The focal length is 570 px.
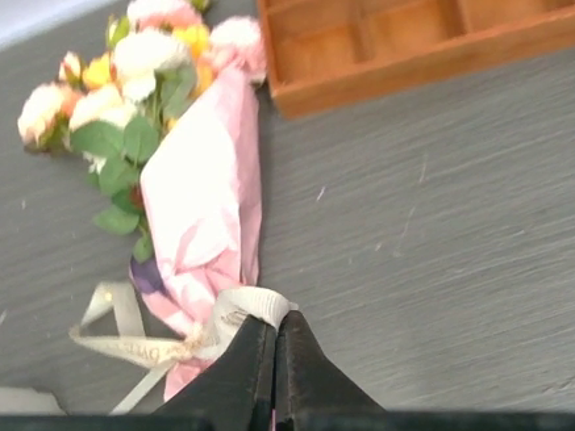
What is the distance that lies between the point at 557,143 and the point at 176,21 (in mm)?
353

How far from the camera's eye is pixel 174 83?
47.1cm

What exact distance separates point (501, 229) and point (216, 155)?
0.239m

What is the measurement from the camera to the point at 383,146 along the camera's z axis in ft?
1.681

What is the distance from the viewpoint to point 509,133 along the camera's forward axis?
48.7 cm

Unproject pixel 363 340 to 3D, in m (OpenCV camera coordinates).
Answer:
(0.062, 0.103, 0.460)

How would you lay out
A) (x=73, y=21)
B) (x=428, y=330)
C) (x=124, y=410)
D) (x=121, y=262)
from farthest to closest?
(x=73, y=21)
(x=121, y=262)
(x=124, y=410)
(x=428, y=330)

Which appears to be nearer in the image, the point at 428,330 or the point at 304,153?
the point at 428,330

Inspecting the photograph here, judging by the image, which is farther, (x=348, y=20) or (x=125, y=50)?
(x=348, y=20)

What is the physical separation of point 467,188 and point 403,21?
0.572 ft

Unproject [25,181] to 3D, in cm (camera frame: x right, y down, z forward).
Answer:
(-27.8, -3.5, 60.4)

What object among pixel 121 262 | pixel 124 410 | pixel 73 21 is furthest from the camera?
pixel 73 21

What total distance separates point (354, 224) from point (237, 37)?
206mm

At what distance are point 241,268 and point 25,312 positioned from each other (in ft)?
0.802

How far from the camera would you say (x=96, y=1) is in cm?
66.5

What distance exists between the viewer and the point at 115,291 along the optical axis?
52.3 cm

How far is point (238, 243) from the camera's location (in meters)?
0.455

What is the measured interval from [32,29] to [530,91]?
550 mm

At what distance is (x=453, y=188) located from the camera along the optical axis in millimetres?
484

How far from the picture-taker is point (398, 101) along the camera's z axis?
524mm

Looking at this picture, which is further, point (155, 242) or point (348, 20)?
point (348, 20)

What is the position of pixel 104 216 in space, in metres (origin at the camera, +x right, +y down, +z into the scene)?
(-0.177, 0.001, 0.552)

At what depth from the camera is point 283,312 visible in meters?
0.140
